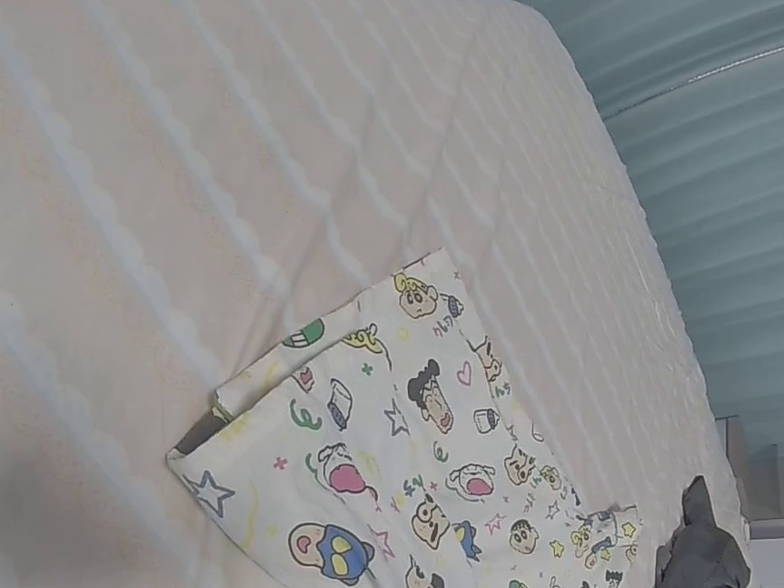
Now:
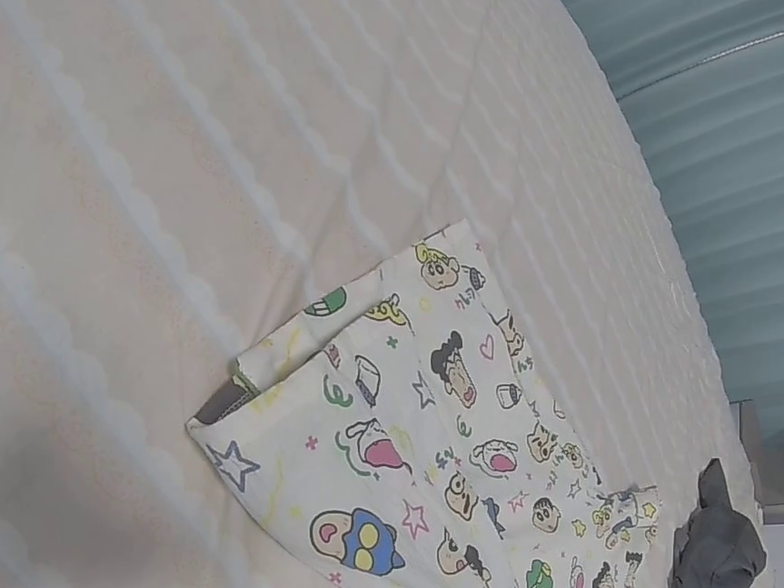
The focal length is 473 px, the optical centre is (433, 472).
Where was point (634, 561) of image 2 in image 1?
[614, 579]
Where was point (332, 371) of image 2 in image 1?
[301, 395]
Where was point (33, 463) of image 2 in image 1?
[21, 492]
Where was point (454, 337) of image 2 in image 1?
[432, 365]
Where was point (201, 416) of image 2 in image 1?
[180, 447]
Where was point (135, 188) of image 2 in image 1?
[120, 224]
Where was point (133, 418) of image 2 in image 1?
[116, 448]
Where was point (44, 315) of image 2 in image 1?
[31, 350]
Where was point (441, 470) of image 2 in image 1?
[409, 497]
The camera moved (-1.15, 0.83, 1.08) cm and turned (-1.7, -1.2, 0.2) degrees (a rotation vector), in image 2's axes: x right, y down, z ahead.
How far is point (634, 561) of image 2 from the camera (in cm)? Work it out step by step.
In image 1: (614, 579)
Lens distortion: too large to triangulate
Depth ≈ 60.7 cm
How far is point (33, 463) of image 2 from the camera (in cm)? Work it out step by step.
In image 1: (21, 492)
Lens distortion: too large to triangulate
Depth ≈ 17.0 cm
